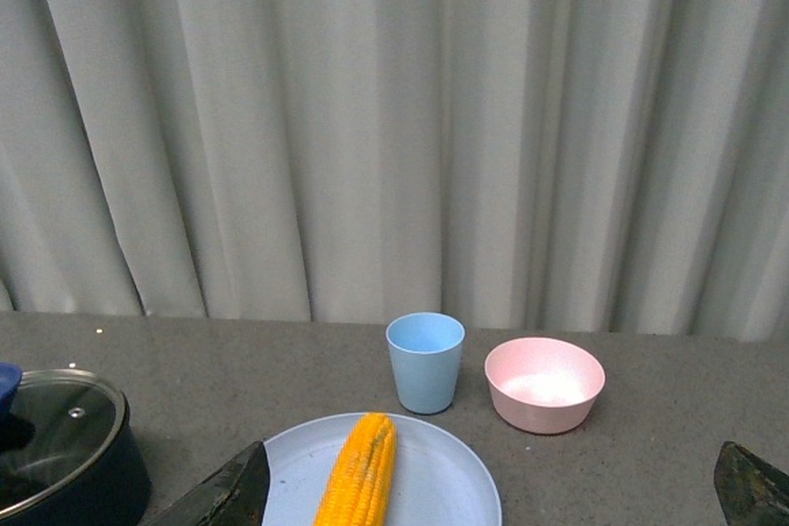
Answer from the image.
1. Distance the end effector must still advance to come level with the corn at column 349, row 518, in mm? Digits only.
186
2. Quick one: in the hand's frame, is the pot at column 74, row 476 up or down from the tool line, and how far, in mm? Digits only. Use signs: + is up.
-197
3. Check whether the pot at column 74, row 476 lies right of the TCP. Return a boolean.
False
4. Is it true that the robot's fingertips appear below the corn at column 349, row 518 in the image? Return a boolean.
False
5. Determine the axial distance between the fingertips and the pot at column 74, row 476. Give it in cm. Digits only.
19
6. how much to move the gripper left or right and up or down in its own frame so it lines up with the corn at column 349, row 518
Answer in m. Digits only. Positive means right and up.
[-0.07, -0.23]
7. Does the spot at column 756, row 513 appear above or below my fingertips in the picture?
Below
